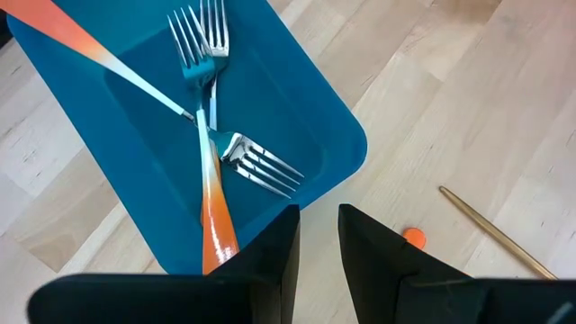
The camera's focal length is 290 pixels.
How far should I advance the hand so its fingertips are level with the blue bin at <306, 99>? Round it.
Approximately 0.11 m.
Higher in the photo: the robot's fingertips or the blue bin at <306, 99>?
The blue bin at <306, 99>.
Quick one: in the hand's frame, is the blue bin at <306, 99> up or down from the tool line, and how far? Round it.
Up 0.03 m.
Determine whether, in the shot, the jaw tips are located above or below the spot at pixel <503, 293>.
Above.
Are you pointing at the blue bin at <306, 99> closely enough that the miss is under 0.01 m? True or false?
false
